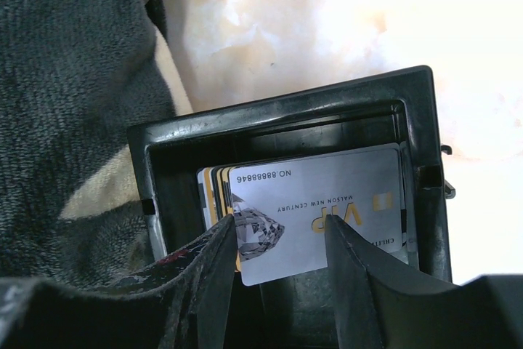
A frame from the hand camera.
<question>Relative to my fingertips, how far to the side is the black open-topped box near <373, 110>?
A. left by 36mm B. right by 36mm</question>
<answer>B</answer>
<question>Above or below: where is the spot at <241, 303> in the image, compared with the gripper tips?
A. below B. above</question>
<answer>A</answer>
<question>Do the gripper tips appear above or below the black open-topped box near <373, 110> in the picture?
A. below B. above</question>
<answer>A</answer>
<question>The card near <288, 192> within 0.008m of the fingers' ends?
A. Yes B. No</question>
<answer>B</answer>
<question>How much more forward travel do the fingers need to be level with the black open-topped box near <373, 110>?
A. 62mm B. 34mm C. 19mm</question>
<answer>C</answer>
